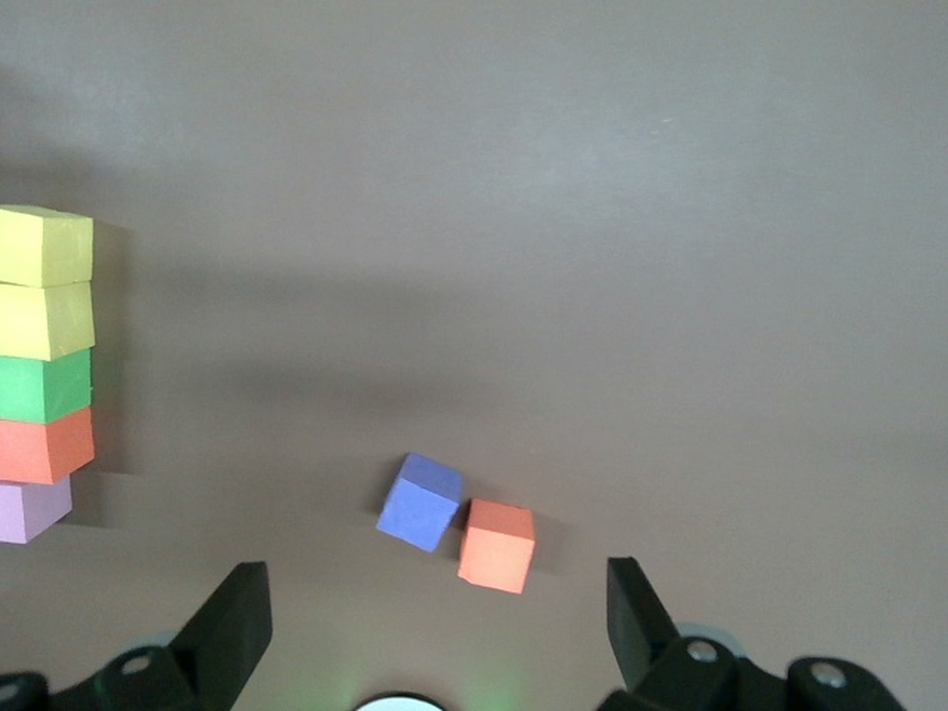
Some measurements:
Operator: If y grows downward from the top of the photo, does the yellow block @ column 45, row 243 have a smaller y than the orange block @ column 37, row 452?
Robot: Yes
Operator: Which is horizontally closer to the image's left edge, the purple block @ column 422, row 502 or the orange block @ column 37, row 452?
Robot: The orange block
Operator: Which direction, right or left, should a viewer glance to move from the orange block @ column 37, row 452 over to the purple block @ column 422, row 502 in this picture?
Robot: Right
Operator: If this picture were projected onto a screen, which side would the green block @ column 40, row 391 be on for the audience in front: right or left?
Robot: Left
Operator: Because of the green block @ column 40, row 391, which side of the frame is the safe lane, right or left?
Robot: Right
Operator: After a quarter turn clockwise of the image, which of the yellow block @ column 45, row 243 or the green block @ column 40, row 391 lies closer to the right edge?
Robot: The yellow block
